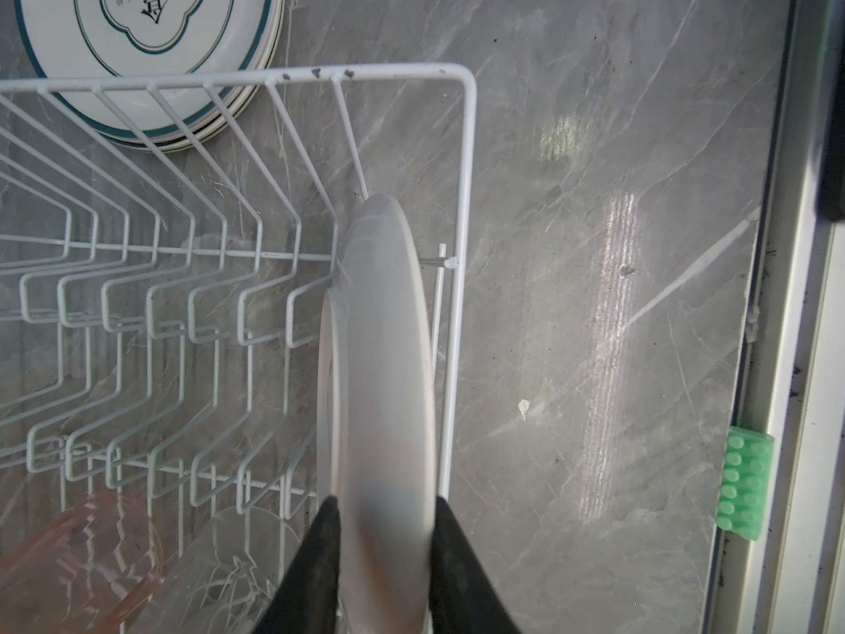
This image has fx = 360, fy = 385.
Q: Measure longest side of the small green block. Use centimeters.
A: 6.0 cm
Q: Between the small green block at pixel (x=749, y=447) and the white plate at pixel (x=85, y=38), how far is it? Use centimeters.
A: 48.9 cm
